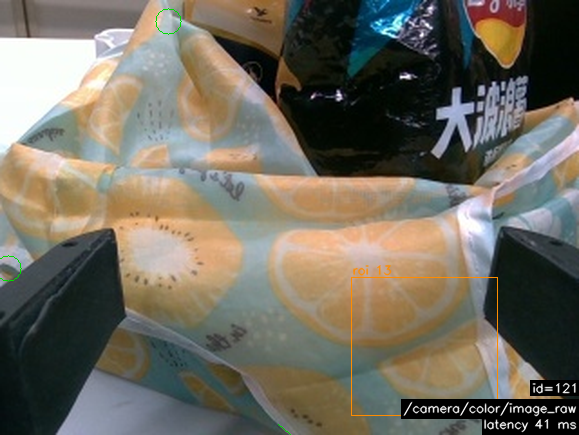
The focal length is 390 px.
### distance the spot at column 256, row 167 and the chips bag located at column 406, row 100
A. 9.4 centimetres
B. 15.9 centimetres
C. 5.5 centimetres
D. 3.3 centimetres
C.

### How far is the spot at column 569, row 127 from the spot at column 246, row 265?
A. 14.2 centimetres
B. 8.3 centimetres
A.

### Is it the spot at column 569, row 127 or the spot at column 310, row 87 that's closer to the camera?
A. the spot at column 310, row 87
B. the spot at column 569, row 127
A.

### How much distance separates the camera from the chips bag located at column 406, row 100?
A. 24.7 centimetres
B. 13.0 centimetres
B.

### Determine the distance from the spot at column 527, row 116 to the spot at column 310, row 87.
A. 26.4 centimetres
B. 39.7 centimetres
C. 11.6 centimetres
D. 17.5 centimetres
C.

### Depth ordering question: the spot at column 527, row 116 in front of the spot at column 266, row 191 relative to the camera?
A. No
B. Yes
A.

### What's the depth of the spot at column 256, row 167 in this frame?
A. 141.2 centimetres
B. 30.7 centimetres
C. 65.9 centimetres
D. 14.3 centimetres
D.

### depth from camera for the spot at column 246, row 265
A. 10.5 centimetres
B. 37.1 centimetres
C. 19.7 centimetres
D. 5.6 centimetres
A.

